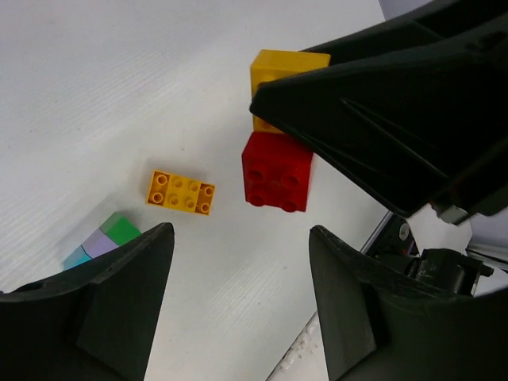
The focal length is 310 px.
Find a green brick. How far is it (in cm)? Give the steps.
Pixel: (117, 226)
Edges: (111, 239), (129, 221)
Size in the image = sqrt((129 - 111)^2 + (239 - 221)^2) = 25 px
Physical size: about 1.9 cm
Distance from the camera = focal length * physical size / size in the image = 310 * 1.9 / 25 = 23.6 cm
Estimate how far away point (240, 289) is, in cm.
35.3
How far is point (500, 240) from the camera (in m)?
0.653
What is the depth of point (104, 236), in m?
0.239
